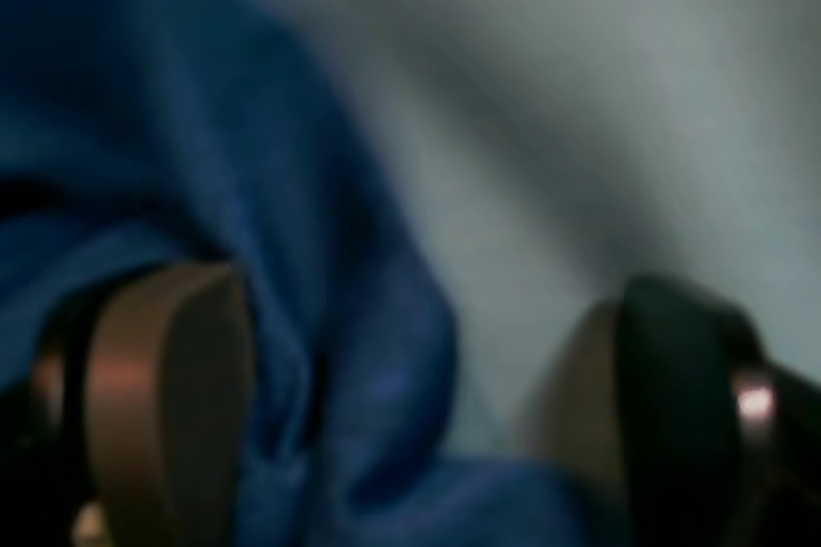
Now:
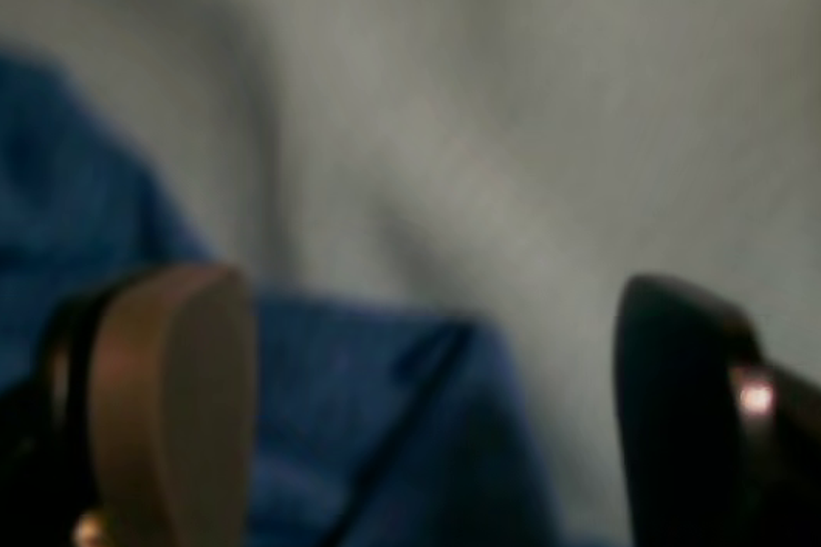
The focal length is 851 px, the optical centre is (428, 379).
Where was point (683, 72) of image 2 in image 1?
out of view
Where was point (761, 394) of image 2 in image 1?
on the gripper
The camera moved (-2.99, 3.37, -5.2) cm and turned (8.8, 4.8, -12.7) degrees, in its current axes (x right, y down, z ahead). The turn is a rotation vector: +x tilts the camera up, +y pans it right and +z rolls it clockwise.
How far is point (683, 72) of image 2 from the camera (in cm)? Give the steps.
In image 1: out of view, so can't triangulate
Depth by eye: about 17.1 cm
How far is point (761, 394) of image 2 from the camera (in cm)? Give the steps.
In image 1: it moves with the camera, so can't triangulate
Depth by eye: about 8.0 cm
